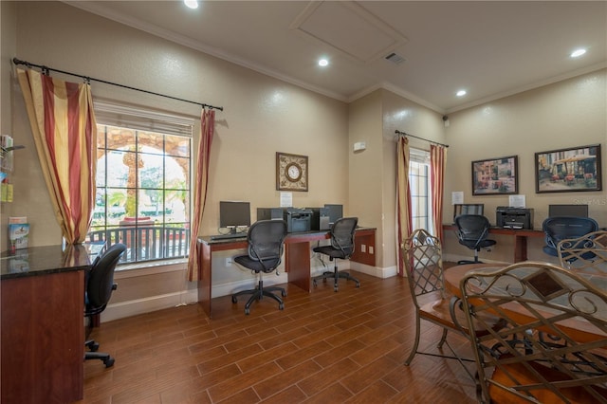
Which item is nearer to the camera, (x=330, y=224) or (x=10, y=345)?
(x=10, y=345)

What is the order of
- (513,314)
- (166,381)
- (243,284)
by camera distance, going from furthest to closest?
(243,284), (166,381), (513,314)

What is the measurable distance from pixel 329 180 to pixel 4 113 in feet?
12.0

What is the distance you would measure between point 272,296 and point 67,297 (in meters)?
1.83

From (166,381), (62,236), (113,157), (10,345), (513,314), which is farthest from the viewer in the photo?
(113,157)

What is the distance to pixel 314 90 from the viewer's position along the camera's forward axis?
158 inches

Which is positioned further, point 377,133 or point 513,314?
point 377,133

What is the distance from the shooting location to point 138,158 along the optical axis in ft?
8.93

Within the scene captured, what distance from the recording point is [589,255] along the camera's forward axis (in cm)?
316

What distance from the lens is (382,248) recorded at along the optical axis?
391 cm

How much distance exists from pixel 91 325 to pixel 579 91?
688 cm

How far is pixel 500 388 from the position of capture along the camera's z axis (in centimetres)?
96

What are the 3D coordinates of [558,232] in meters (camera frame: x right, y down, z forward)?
(3.39, 0.41, 3.16)

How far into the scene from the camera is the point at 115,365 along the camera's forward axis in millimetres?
1748

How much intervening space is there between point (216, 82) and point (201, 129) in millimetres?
745

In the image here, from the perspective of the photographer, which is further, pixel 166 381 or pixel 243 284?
pixel 243 284

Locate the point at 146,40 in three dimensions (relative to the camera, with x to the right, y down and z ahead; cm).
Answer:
(-175, -180, 265)

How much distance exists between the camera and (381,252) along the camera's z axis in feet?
12.8

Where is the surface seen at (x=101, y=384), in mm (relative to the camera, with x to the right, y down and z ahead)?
(-1332, 1201, 1564)

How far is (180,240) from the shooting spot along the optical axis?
2.99 meters

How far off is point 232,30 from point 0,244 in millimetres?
2894

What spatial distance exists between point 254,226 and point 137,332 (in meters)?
1.42

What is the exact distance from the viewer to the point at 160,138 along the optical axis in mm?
2857
